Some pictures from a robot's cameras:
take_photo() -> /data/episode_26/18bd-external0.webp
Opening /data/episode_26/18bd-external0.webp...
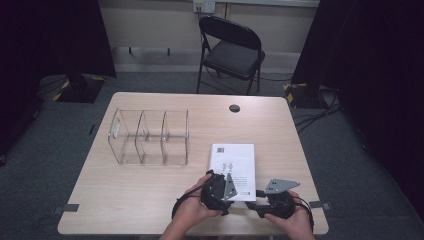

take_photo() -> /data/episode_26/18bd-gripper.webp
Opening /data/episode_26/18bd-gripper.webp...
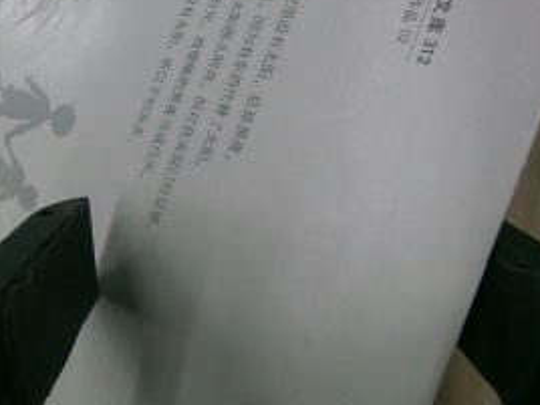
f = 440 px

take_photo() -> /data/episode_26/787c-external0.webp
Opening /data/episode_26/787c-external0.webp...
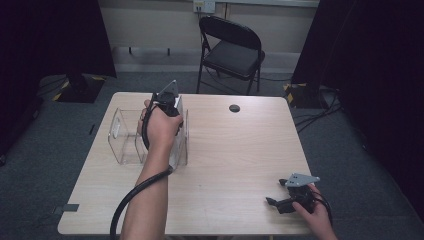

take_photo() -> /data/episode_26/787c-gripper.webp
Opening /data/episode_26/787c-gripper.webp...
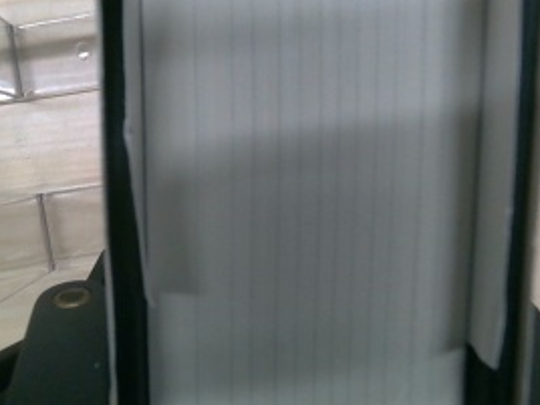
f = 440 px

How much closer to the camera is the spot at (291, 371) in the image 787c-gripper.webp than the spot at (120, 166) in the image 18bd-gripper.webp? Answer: 2.9cm
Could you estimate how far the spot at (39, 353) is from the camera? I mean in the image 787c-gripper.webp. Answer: roughly 6.1cm
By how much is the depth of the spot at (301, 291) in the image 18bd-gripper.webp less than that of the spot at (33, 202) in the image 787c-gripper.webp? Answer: 16.6cm
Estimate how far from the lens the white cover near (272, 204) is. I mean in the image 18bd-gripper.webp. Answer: roughly 8.0cm
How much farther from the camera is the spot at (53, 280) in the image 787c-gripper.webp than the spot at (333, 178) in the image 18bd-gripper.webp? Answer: 17.1cm
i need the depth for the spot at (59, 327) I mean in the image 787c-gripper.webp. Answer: roughly 6.7cm
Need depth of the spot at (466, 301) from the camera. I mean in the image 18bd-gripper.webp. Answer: roughly 7.1cm
